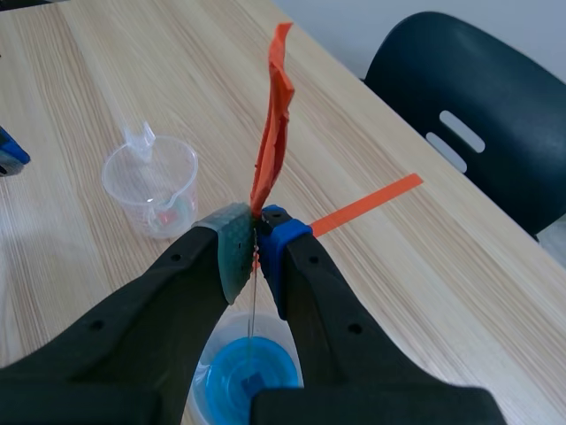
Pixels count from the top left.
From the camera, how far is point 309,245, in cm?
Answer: ~9.7 centimeters
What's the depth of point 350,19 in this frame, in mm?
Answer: ~899 millimeters
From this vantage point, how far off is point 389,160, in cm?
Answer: ~49.9 centimeters
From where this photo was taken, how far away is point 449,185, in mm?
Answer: ~485 millimeters
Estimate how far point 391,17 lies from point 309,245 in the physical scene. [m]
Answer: ~0.962 meters
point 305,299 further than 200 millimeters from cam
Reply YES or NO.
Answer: NO
